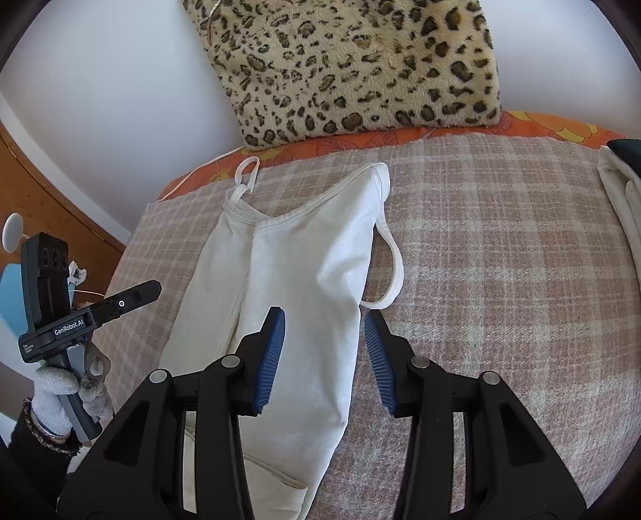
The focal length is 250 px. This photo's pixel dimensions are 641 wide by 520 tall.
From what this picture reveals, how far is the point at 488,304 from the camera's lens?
12.4cm

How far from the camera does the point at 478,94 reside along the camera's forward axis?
0.582 ft

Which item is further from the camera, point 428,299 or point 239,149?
point 239,149

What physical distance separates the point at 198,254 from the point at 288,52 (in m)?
0.274

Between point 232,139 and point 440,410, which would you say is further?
point 232,139

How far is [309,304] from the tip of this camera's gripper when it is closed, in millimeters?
26

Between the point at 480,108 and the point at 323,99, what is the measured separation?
0.181 meters

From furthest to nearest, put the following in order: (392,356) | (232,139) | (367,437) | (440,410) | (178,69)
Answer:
1. (232,139)
2. (178,69)
3. (367,437)
4. (392,356)
5. (440,410)

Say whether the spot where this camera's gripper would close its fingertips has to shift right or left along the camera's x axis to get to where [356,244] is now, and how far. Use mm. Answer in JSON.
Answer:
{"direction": "right", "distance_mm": 21}

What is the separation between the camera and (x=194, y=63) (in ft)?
1.007

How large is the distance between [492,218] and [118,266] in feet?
2.178

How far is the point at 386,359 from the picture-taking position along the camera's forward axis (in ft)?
0.263

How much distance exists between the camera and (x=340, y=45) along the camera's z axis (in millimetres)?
205

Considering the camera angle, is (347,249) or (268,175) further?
(268,175)

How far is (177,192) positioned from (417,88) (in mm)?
472

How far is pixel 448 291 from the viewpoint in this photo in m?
0.140

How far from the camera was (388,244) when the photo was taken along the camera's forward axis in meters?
0.168

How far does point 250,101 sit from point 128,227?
152.5 centimetres

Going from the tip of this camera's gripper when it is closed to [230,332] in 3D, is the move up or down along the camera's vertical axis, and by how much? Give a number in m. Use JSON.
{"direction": "down", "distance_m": 0.028}

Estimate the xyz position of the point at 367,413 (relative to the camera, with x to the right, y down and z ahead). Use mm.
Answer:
(27, 94, 120)

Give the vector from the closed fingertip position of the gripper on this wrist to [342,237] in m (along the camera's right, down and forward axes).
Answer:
(0.011, -0.045, 0.021)

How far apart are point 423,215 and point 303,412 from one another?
161 mm

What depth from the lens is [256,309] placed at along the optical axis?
0.581 ft

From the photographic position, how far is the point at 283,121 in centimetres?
29.7

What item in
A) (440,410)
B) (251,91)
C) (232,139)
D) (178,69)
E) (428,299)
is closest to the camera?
(440,410)

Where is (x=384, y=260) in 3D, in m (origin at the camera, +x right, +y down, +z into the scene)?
(0.044, 0.006, 0.170)

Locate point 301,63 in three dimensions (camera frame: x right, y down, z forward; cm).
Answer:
(-2.5, -22.8, 23.5)
